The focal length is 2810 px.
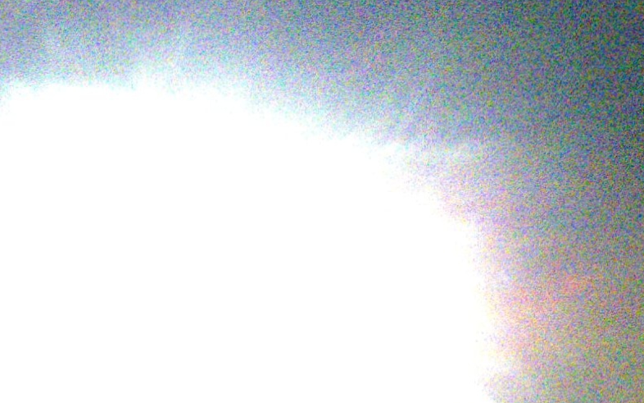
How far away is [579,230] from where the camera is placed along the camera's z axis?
62.1 metres

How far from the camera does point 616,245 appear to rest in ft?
201

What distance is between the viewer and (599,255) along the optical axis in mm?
61224

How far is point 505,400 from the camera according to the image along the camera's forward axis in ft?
91.2
